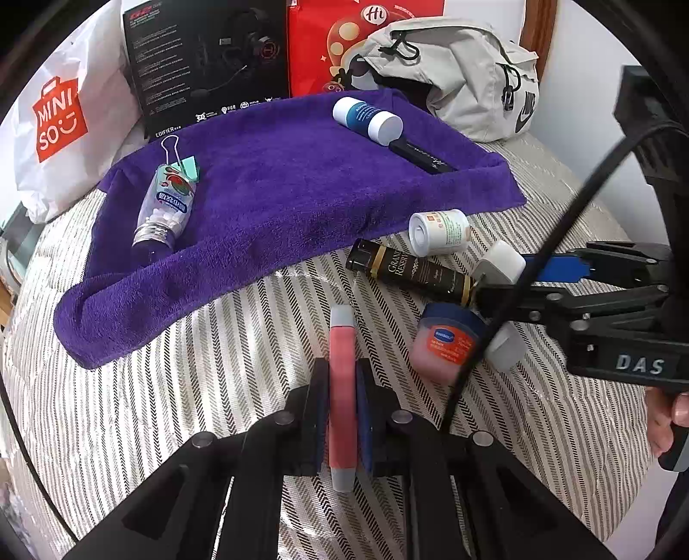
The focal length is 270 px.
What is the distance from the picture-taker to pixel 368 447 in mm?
69

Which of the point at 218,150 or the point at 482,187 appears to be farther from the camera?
the point at 218,150

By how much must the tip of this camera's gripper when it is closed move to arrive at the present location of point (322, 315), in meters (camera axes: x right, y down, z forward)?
(-0.009, -0.026, 0.012)

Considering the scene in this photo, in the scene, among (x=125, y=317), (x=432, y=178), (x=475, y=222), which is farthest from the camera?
(x=475, y=222)

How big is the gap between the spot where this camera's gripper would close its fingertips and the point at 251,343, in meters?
0.05

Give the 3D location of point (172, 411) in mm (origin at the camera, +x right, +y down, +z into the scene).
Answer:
(-89, 59, 110)

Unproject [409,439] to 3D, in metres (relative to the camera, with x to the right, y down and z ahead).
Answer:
(0.020, 0.040, 0.067)

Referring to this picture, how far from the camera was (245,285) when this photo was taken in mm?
148

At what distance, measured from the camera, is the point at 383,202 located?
5.74 inches

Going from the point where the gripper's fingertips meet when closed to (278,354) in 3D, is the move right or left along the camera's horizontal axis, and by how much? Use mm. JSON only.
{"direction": "left", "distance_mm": 31}

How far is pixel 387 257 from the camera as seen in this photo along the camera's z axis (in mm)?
151

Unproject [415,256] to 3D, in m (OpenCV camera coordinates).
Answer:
(0.049, -0.028, 0.166)

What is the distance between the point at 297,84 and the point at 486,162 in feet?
0.88

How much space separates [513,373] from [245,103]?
0.42 metres

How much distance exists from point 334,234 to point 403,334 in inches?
2.70

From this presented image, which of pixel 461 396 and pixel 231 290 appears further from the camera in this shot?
pixel 231 290

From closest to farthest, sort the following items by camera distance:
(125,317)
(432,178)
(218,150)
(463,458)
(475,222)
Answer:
(463,458), (125,317), (432,178), (475,222), (218,150)

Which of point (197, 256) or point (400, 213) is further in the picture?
point (400, 213)

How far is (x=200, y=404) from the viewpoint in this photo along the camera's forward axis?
0.11 metres

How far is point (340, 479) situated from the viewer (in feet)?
0.31

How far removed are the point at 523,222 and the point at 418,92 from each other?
0.23 m

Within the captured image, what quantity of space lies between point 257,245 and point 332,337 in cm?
6.1

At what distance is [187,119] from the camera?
25.7cm

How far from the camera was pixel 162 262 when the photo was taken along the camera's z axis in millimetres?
112

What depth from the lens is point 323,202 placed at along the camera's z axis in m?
0.14

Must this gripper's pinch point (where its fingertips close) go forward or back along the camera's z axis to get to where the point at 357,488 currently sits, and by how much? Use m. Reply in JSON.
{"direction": "back", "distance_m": 0.034}

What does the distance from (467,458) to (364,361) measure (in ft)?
0.20
